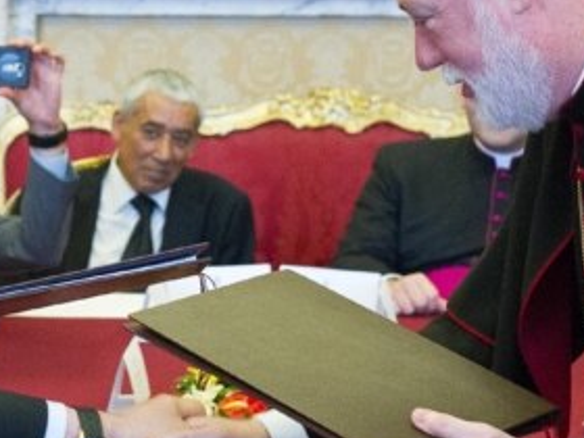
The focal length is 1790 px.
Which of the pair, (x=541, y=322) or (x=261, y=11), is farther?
(x=261, y=11)

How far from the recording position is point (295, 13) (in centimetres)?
582

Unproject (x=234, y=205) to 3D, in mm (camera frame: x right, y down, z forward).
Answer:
(-160, -38, 5008)

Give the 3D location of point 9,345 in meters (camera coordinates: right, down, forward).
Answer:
(-0.56, 0.25, 3.55)

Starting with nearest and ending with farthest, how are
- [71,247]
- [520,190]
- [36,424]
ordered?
[36,424]
[520,190]
[71,247]

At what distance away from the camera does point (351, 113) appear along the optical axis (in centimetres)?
532

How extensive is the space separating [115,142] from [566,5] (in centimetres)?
297

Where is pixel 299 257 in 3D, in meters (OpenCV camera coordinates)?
(0.02, 0.11, 5.30)

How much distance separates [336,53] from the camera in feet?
19.3

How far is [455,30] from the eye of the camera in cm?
235

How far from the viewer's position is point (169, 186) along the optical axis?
5.02 meters

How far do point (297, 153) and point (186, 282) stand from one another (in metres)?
1.87

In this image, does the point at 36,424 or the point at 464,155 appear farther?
the point at 464,155

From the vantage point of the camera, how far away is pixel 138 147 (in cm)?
499

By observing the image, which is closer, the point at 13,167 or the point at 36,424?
the point at 36,424

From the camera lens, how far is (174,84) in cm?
501

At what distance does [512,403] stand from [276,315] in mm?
327

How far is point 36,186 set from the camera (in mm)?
4211

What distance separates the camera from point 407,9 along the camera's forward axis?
2.38m

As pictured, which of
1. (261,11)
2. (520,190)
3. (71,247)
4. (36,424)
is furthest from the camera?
(261,11)

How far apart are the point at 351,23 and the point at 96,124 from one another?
3.44ft

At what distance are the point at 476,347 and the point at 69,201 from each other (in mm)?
1793

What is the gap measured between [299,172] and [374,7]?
791 millimetres
